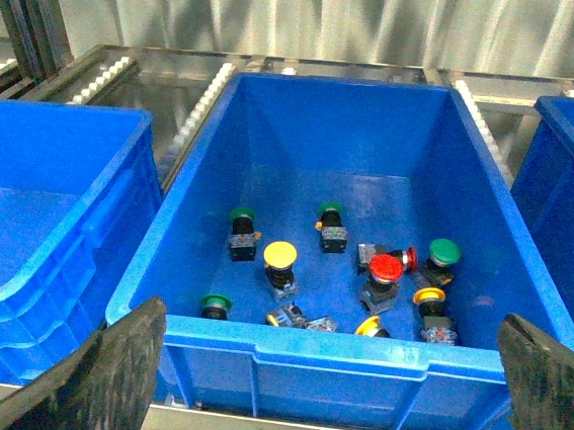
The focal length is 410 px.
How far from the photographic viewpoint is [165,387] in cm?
38.1

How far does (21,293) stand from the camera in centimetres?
32.2

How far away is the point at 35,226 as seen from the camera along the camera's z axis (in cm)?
59.8

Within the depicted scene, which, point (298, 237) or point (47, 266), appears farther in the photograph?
point (298, 237)

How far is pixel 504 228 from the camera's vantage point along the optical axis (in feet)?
1.275

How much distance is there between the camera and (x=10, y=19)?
89.3 centimetres

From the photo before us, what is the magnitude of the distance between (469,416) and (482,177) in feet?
0.842

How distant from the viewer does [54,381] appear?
6.7 cm

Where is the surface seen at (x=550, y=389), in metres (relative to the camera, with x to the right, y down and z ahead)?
(0.054, 0.036, 0.080)

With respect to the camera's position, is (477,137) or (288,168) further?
(288,168)

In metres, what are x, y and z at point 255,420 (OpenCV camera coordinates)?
(-0.029, 0.192, 0.371)

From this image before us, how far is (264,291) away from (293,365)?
0.238 metres

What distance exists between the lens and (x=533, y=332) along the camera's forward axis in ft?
0.294

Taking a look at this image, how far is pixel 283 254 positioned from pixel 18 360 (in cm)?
28.8

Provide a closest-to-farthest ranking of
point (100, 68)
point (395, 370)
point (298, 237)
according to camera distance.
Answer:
point (395, 370)
point (298, 237)
point (100, 68)

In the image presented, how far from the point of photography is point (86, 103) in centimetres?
93.3

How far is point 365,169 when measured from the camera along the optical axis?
729 mm

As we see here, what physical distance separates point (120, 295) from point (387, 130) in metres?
0.521

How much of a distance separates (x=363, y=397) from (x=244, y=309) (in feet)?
0.662

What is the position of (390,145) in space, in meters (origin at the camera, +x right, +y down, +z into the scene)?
(0.178, -0.120, 0.698)

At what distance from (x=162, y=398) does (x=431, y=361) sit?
0.867 feet

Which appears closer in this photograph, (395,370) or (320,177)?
(395,370)

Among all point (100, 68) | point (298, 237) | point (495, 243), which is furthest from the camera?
point (100, 68)
